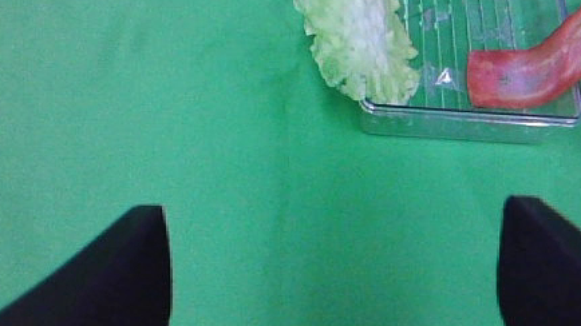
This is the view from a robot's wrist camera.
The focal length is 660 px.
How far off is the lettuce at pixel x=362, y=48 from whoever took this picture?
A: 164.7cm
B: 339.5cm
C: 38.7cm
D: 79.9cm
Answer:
C
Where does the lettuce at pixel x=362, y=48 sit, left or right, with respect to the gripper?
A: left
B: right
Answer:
B
